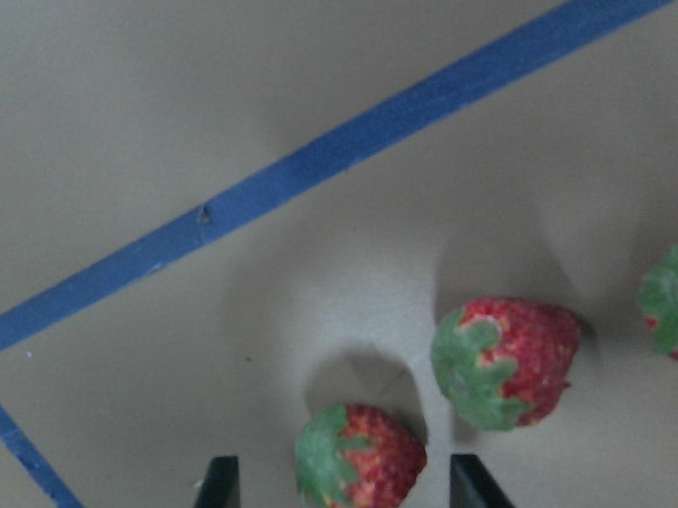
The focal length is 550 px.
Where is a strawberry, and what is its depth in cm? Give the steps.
Position in the image: (359, 461)
Opposite edges: (302, 430), (406, 494)
Size in the image = sqrt((406 - 302)^2 + (494 - 430)^2) = 122 px
Physical size ≈ 3.2 cm
Distance from the camera = focal length * physical size / size in the image = 550 * 3.2 / 122 = 14.4 cm
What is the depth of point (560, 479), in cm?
15.6
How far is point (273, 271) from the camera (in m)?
0.145
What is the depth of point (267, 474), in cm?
17.1
